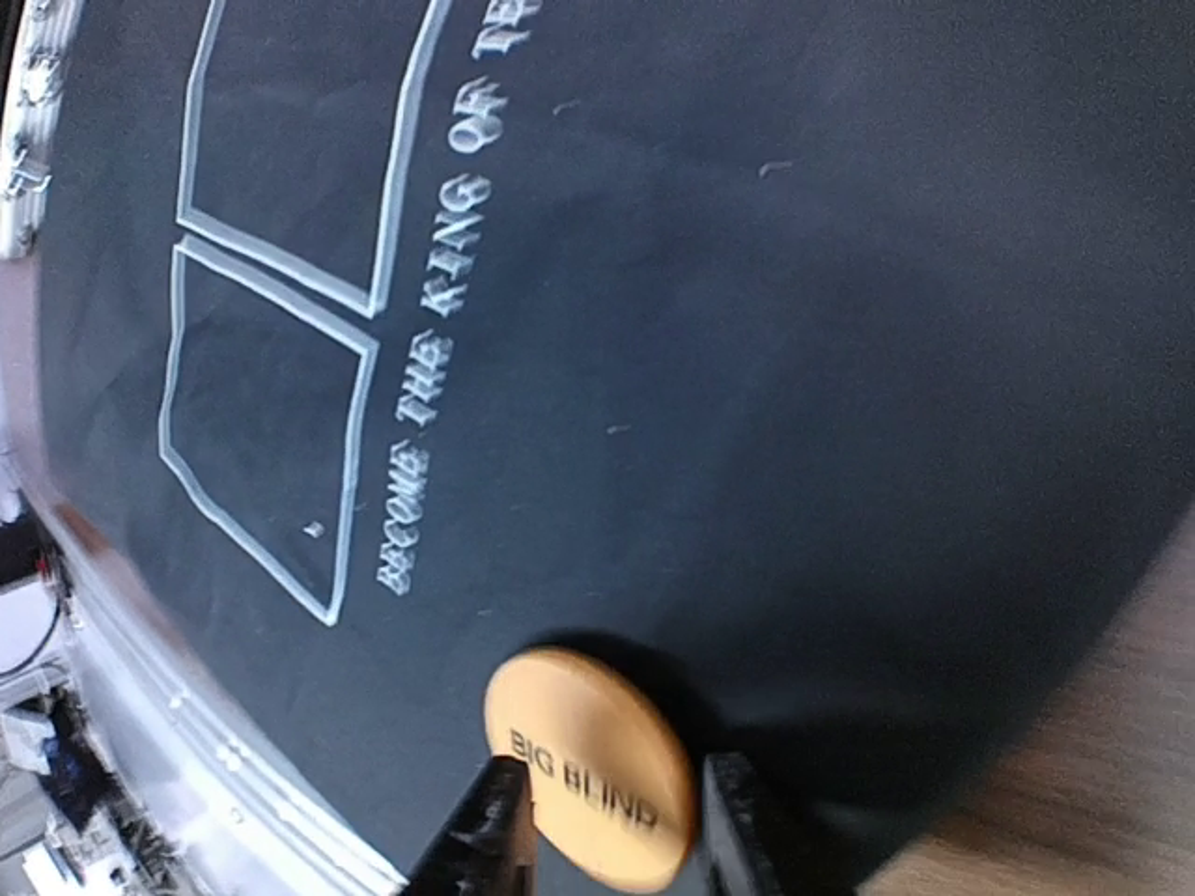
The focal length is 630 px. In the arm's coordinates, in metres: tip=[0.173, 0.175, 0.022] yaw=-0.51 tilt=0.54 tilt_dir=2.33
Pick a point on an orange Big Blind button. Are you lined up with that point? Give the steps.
Orange Big Blind button: at (611, 783)
Going straight down, the gripper lands at: (615, 783)
Offset right in the picture ~ -0.001 m
Offset up in the picture ~ 0.000 m
Picture right, in the arm's axes = (cos(yaw), sin(yaw)) = (cos(-0.51), sin(-0.51)) = (0.873, -0.488)
Picture up, in the arm's axes = (-sin(yaw), cos(yaw)) = (0.488, 0.873)
Move = offset right * picture right + offset up * picture up = -0.001 * (0.873, -0.488) + 0.000 * (0.488, 0.873) = (-0.001, 0.000) m
Goal = tip + move = (0.173, 0.175) + (-0.001, 0.000) = (0.172, 0.175) m
Distance to move = sqrt((-0.001)**2 + 0.000**2) = 0.001 m
Lined up (within 0.02 m)? 0.001 < 0.02, so yes
